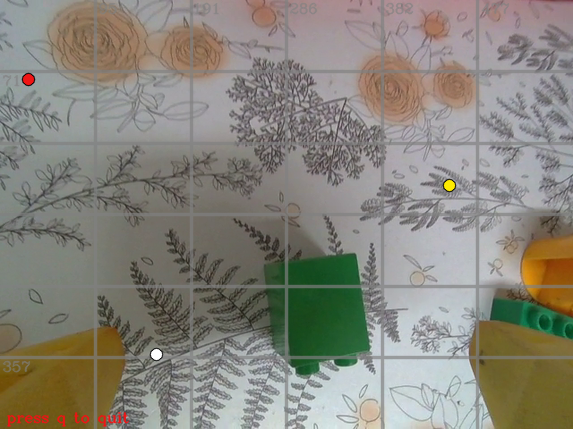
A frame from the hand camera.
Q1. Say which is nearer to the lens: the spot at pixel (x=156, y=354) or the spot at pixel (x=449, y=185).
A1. the spot at pixel (x=156, y=354)

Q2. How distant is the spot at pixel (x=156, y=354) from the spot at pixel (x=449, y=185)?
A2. 16.9 cm

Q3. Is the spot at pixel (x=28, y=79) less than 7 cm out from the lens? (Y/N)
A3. N

